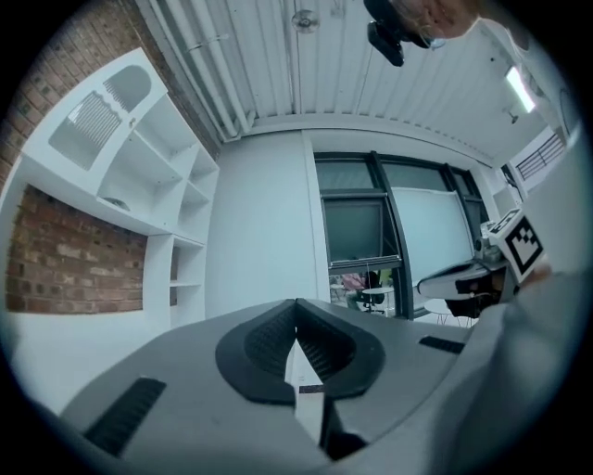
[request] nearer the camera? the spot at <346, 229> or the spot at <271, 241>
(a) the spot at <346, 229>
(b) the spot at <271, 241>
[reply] b
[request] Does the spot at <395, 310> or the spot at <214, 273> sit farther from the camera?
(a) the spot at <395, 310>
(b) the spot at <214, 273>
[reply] a
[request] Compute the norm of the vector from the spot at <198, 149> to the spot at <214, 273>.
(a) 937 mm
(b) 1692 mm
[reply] a
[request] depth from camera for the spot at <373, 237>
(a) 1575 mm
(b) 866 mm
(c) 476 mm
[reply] a
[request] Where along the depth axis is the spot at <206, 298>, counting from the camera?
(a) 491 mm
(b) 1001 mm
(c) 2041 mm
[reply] b
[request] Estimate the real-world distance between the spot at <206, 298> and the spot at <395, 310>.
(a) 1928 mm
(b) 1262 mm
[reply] a
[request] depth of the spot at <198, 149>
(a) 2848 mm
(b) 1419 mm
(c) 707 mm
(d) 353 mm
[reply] c
